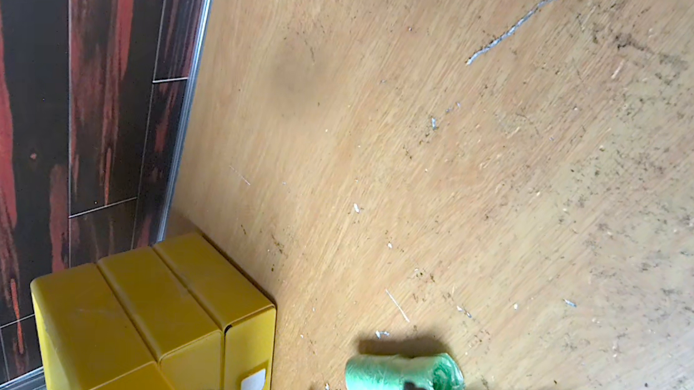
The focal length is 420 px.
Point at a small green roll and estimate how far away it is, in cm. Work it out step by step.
Location: (376, 374)
Endpoints: (346, 382), (464, 382)
Apparent size = 464 − 346 = 118 px
Real size ≈ 10.5 cm
Distance = focal length × real size / apparent size = 420 × 10.5 / 118 = 37.4 cm
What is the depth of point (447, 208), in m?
0.313
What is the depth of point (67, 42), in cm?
48.7
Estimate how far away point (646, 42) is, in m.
0.211
